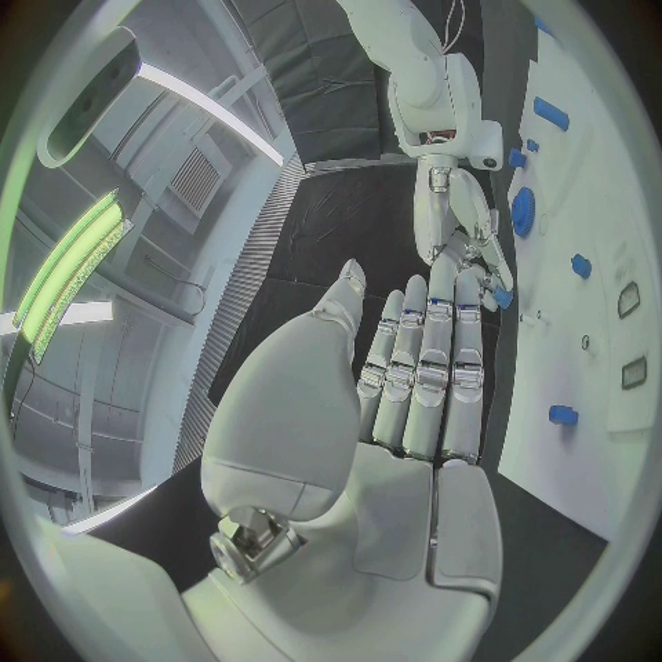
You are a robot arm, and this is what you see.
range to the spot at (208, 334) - 54.4 in.
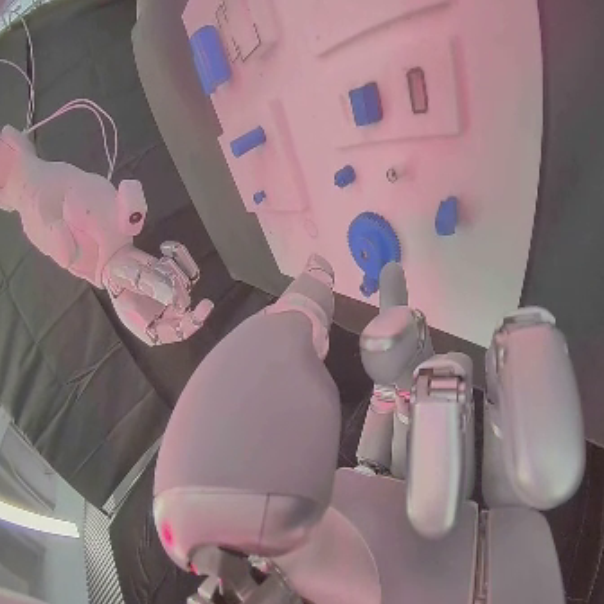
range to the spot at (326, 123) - 7.9 in.
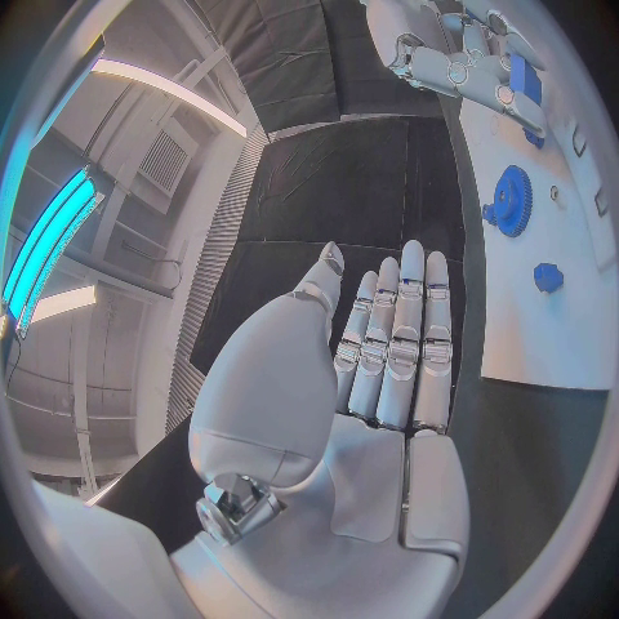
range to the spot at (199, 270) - 52.3 in.
